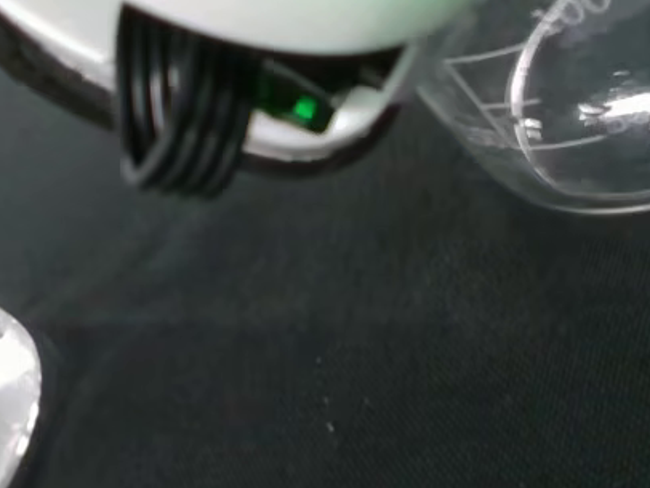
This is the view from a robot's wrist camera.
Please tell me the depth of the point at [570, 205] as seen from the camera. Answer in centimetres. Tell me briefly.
The camera is separated from the point at [570, 205] by 13.8cm.
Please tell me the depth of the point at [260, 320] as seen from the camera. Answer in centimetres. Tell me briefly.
The camera is separated from the point at [260, 320] by 16.7cm.
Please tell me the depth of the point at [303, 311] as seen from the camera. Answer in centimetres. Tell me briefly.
The camera is separated from the point at [303, 311] by 16.1cm.
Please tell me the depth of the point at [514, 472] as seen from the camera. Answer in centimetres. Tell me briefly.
The camera is separated from the point at [514, 472] by 12.0cm.
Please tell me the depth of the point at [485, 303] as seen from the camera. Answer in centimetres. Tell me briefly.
The camera is separated from the point at [485, 303] by 13.8cm.
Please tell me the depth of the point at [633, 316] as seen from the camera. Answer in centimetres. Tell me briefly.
The camera is separated from the point at [633, 316] by 12.2cm.
